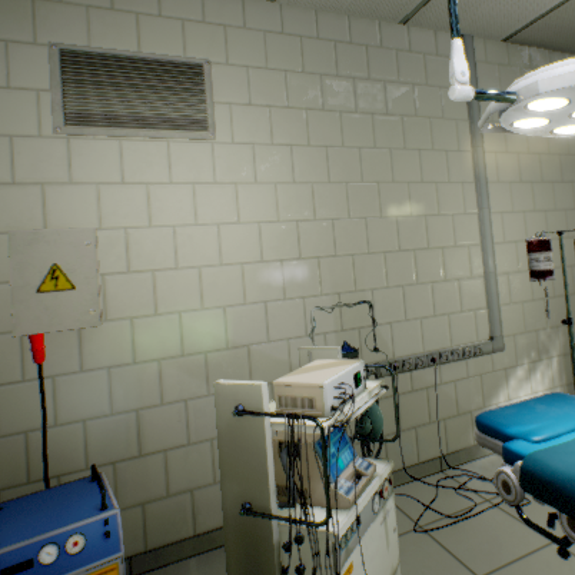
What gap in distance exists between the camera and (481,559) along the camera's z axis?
2.36m

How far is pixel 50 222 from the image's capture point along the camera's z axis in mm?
2579

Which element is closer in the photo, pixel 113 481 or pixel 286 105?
pixel 113 481

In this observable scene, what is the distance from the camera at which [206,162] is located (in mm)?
2795

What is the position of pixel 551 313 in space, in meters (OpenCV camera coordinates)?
(2.25, 0.22, 3.65)

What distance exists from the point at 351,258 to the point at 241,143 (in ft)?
3.40

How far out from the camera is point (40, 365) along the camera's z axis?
2553 millimetres

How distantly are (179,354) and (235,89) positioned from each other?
164 centimetres

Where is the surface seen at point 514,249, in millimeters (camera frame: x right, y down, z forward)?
(1867, -313, 3525)

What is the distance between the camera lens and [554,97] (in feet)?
4.18

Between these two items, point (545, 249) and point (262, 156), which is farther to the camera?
point (262, 156)

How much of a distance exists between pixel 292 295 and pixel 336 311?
0.33 meters

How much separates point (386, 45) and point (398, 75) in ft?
0.76

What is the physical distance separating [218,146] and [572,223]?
311cm

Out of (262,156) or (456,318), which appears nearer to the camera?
(262,156)

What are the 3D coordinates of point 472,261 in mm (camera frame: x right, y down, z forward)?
(1450, -210, 3400)

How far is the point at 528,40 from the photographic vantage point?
3.42 meters

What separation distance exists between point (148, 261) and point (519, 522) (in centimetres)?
258

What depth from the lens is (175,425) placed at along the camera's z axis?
9.17ft

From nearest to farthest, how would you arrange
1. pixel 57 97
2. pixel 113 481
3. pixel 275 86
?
1. pixel 57 97
2. pixel 113 481
3. pixel 275 86

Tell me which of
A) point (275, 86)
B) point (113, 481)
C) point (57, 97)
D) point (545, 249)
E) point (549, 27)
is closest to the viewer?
point (545, 249)

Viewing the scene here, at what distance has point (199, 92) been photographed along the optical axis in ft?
9.04

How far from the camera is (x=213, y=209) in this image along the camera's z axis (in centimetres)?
282
